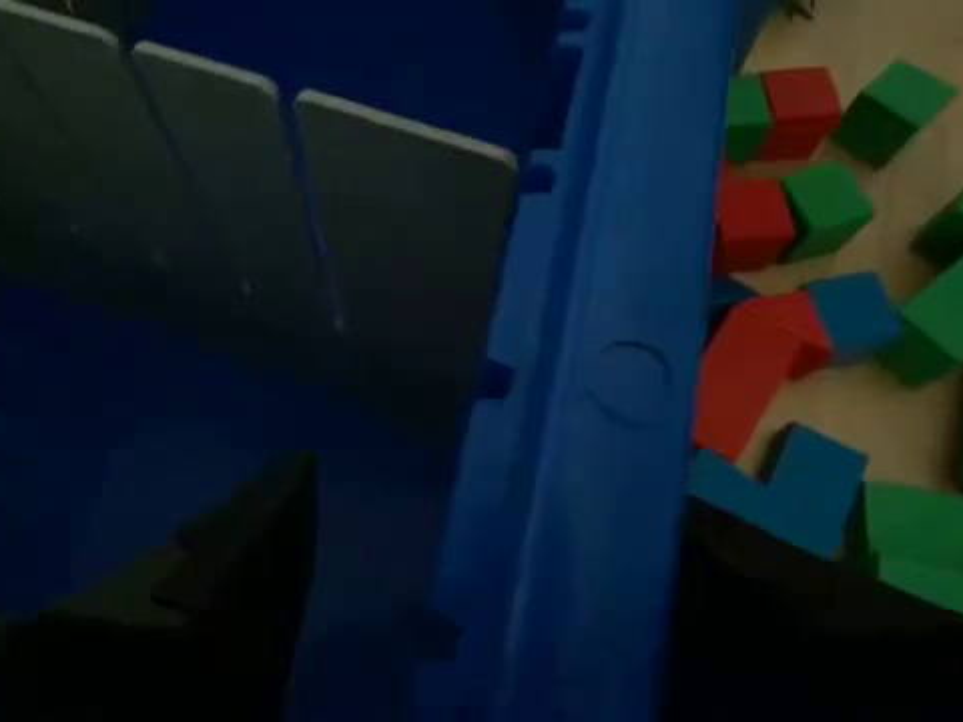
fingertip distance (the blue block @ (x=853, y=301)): 23.3 cm
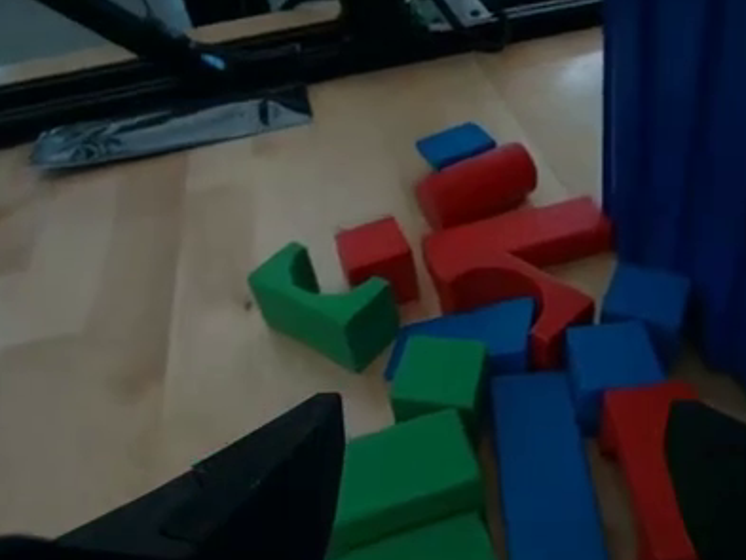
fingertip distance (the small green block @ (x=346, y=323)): 14.9 cm
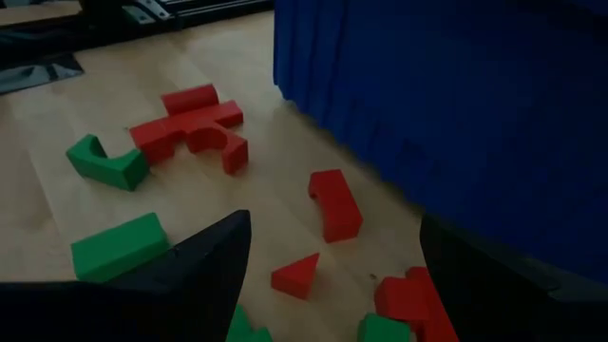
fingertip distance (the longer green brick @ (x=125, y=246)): 19.2 cm
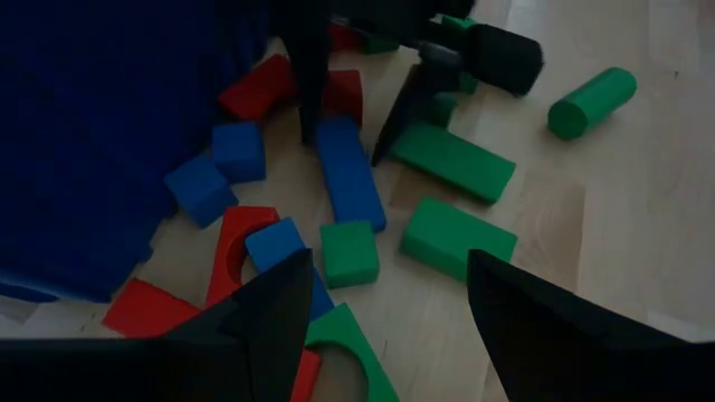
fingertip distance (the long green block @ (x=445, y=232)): 10.5 cm
